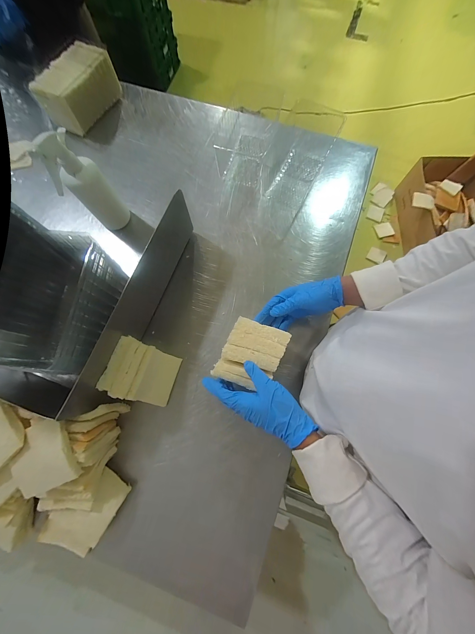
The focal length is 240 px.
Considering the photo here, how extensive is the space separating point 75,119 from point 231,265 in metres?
0.548

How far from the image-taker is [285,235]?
55.2 cm

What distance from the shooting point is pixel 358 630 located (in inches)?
22.65

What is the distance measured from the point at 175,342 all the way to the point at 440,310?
42.3cm

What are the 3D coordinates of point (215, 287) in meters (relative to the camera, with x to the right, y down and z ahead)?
(-0.049, -0.064, 0.523)

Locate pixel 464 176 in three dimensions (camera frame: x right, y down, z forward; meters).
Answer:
(1.274, -0.788, 1.330)

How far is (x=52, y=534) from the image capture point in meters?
0.401

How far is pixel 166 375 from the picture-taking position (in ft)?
1.531

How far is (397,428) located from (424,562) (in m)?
0.157

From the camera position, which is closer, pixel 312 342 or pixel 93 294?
pixel 93 294

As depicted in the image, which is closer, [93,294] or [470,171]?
[93,294]

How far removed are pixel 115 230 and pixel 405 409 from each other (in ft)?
2.085

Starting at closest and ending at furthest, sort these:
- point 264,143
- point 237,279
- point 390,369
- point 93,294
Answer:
point 390,369, point 93,294, point 237,279, point 264,143

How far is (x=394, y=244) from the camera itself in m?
1.458

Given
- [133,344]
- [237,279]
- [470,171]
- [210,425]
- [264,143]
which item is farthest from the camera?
[470,171]

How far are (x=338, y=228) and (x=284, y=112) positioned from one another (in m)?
1.705

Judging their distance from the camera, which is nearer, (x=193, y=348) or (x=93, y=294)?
(x=93, y=294)

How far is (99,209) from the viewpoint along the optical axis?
50.0 centimetres

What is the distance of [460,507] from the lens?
0.520ft

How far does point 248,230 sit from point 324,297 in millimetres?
256

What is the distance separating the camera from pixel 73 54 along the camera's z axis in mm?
580

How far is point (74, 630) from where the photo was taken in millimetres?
408

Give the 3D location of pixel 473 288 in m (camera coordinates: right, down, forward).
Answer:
(0.211, -0.026, 0.212)
